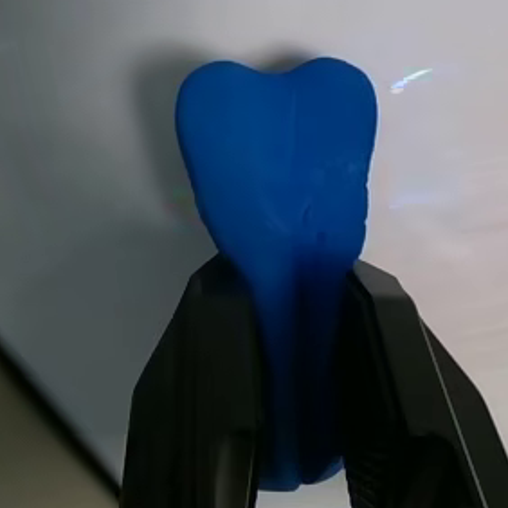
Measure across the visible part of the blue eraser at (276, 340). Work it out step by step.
True span ≈ 6.8 cm
Edge pixels: (276, 74), (276, 489)
Apparent span = 489 − 74 = 415 px
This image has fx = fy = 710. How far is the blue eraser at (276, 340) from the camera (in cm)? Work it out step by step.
Depth = focal length × true span ÷ apparent span = 710 × 6.8 ÷ 415 = 11.6 cm
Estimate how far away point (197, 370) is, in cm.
9.0
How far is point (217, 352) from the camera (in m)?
0.093
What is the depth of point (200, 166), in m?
0.112
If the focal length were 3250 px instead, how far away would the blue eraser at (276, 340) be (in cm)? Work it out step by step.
Depth = focal length × true span ÷ apparent span = 3250 × 6.8 ÷ 415 = 53.3 cm
